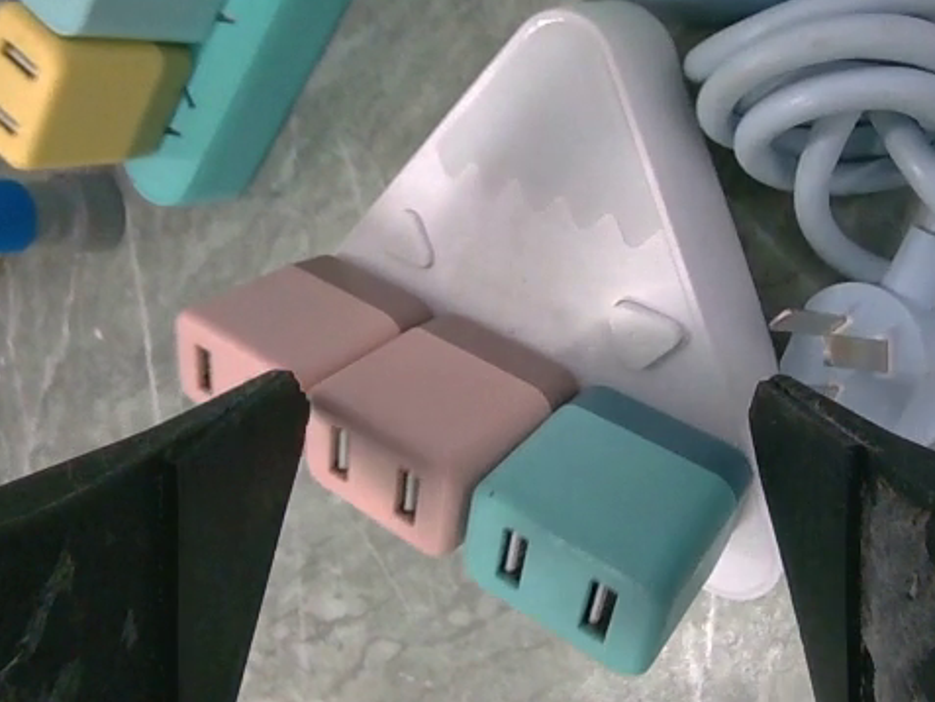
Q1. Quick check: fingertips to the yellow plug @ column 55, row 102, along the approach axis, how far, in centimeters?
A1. 8 centimeters

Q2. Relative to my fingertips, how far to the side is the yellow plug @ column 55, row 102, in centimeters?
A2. 13 centimeters left

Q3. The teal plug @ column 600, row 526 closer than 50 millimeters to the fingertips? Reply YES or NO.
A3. YES

